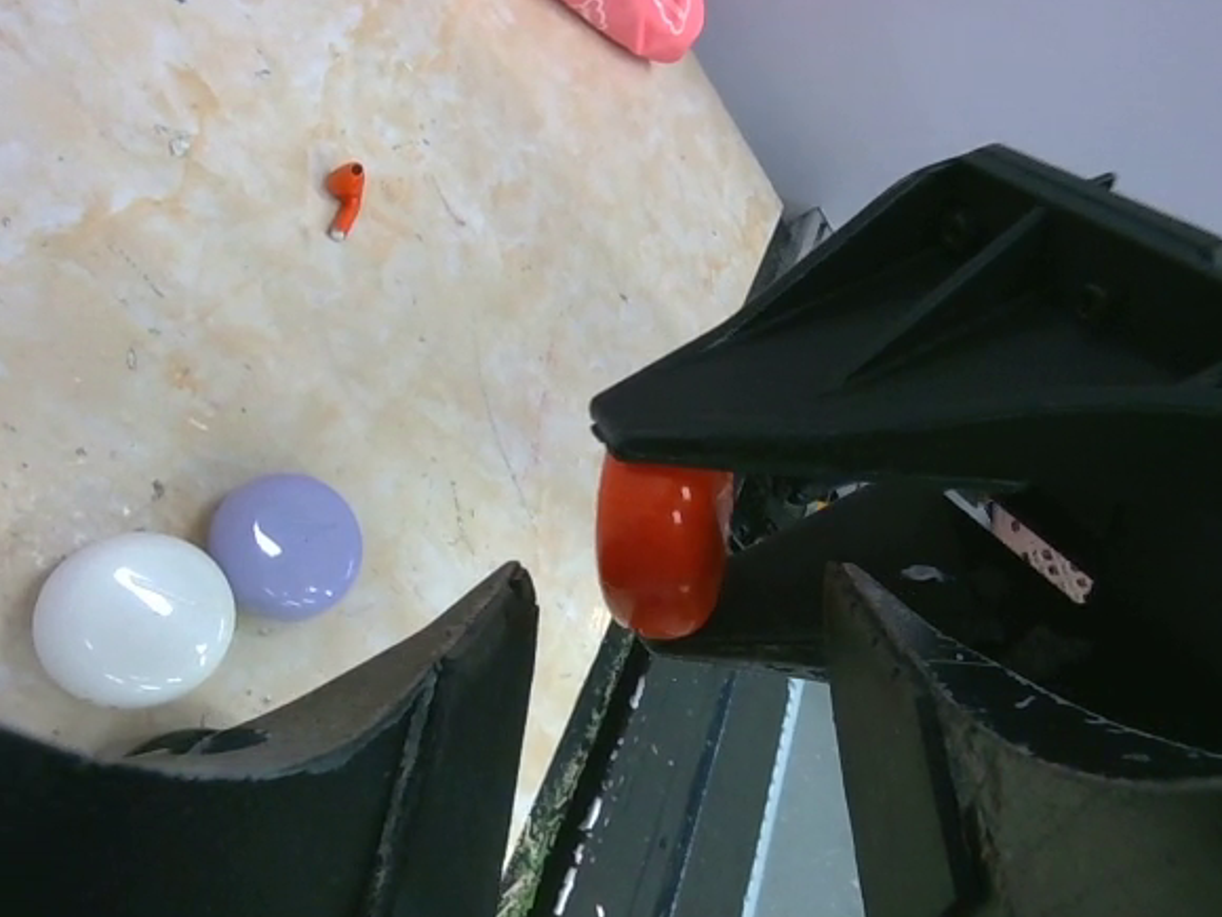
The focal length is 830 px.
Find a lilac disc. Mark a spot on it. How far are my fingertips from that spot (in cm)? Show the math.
Where the fingertips would meet: at (681, 584), depth ≈ 14.9 cm
Lilac disc: at (283, 538), depth ≈ 26.3 cm
Forward = object depth - fingertip depth = 26.3 - 14.9 = 11.4 cm
Right of the fingertips ≈ -12.7 cm
Down from the fingertips ≈ 0.0 cm
Straight-line distance = sqrt(forward^2 + right^2 + down^2) = sqrt(11.4^2 + (-12.7)^2 + 0.0^2) = 17.1 cm
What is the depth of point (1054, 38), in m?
0.626
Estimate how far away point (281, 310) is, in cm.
30.5
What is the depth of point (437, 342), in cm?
36.3
